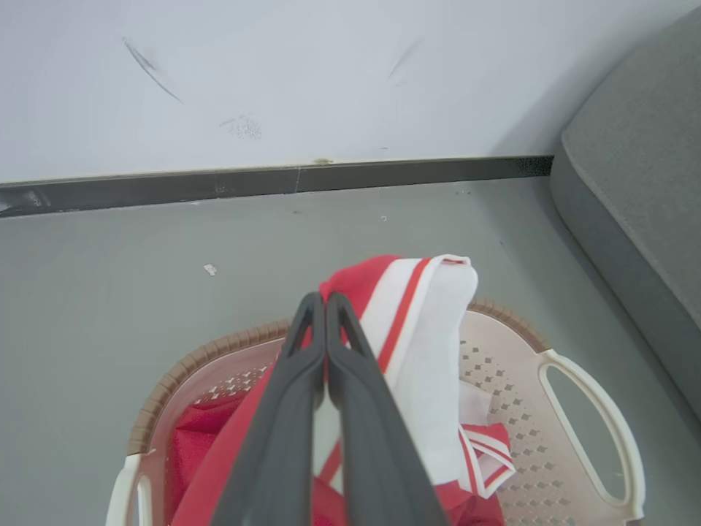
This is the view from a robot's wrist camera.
### distance from camera to the dark baseboard at x=229, y=185? Give it in inches.
17.9 inches from the camera.

### distance from camera to the spot at x=532, y=142? Give it in inches.
22.6 inches from the camera.

### distance from camera to the spot at x=216, y=262? Give it in inches.
16.4 inches from the camera.

### distance from camera to the spot at x=304, y=230? Give it in inches.
18.5 inches from the camera.

### distance from camera to the spot at x=386, y=176? Give it in inches.
21.0 inches from the camera.

